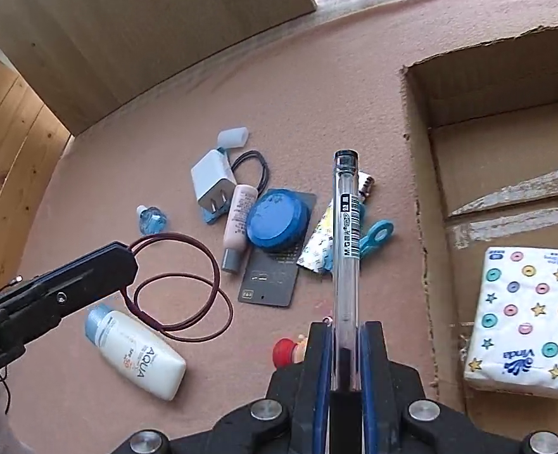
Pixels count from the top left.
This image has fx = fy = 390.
What's the difference between how far point (524, 198) is and how far the tissue pack @ (524, 319) is from the camera?
(a) 0.092 m
(b) 0.052 m
(b) 0.052 m
Guess how far point (395, 20) is from the lens.
(a) 3.444 m
(b) 0.360 m
(c) 1.622 m
(d) 0.764 m
(b) 0.360 m
From the camera, how far is point (494, 367)?
(a) 0.308 m
(b) 0.152 m
(c) 0.075 m
(b) 0.152 m
Is the sunscreen tube @ (137, 354) more remote from the camera than point (42, 365)?
(a) Yes
(b) No
(b) No
